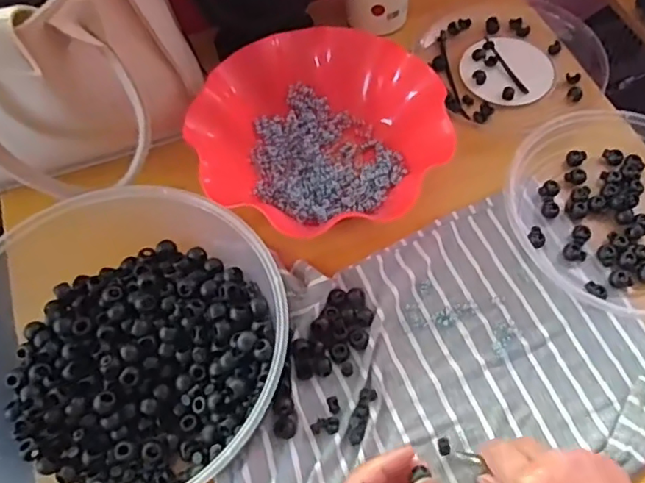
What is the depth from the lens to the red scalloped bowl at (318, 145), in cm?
54.1
